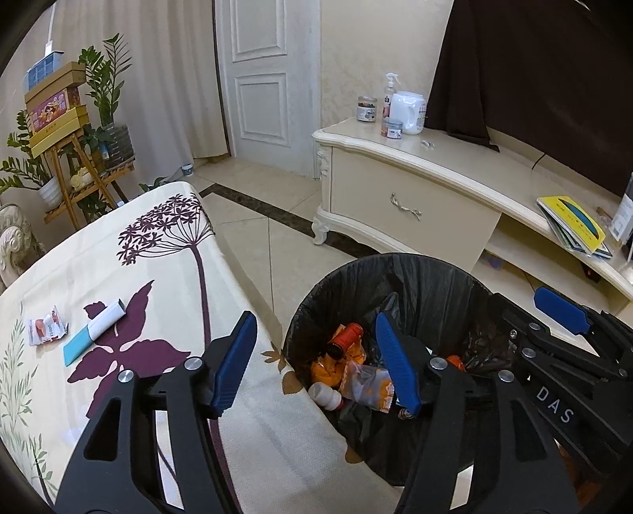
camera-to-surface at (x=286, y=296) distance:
0.93 metres.
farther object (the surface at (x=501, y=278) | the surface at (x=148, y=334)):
The surface at (x=501, y=278).
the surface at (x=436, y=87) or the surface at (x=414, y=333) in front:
The surface at (x=414, y=333).
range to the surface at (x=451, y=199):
0.61 metres.
